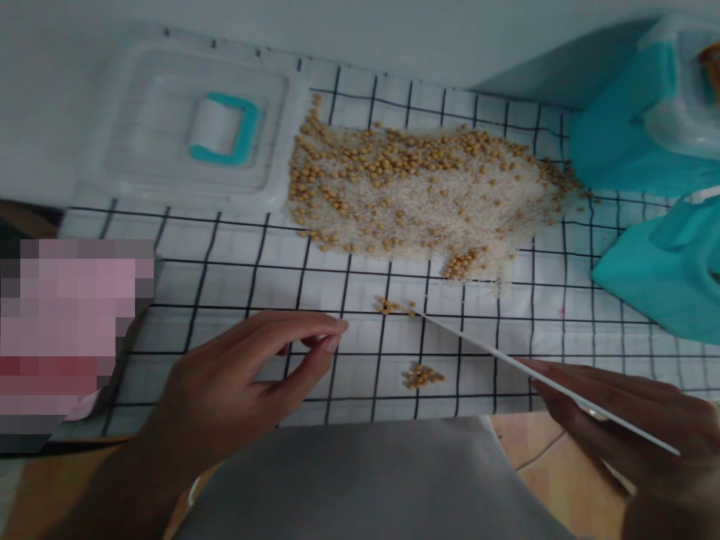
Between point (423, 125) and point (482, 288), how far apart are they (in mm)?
237

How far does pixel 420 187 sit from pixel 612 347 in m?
0.301

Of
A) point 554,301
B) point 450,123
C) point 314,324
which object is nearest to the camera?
point 314,324

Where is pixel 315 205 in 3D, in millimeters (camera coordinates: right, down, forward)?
(-36, -76, 226)

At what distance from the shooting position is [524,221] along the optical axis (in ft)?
0.715

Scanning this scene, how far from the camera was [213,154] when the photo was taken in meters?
0.240

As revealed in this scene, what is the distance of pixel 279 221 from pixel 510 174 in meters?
0.223

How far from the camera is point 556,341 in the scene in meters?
0.203

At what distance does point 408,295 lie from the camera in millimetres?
221

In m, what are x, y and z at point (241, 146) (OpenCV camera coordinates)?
(-0.099, -0.145, 0.243)

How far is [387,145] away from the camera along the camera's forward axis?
0.218m

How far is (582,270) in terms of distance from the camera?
0.689ft

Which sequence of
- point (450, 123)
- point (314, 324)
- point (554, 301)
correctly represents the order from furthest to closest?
point (450, 123) > point (554, 301) > point (314, 324)

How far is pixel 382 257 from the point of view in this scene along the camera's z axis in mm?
226

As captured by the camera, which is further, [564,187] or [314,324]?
[564,187]

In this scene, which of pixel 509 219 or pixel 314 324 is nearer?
pixel 314 324

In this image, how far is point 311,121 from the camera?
242 millimetres

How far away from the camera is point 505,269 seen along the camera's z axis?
8.53 inches

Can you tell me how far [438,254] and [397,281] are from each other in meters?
0.055

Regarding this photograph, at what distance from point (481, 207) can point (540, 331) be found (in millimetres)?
178

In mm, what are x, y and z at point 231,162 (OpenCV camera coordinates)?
(-105, -123, 239)

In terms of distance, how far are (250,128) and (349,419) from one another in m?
0.350
